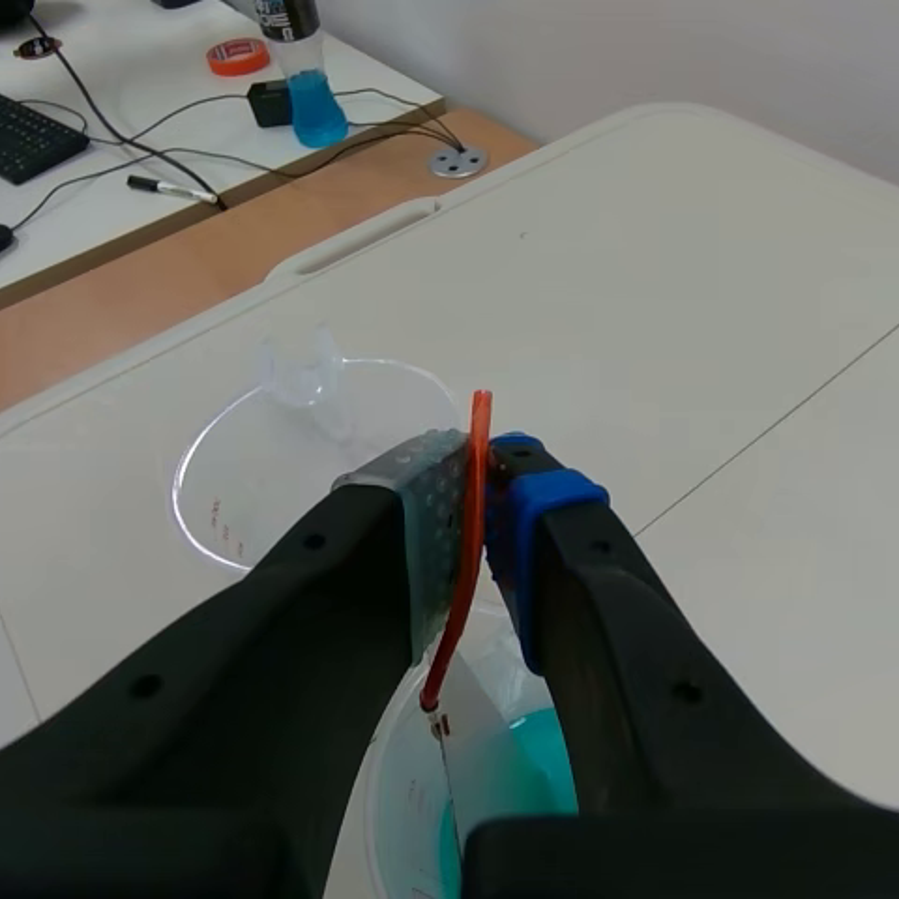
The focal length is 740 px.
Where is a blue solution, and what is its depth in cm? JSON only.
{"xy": [321, 122], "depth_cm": 93.2}
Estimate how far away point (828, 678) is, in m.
0.271
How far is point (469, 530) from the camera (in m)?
0.123
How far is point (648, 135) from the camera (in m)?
0.512
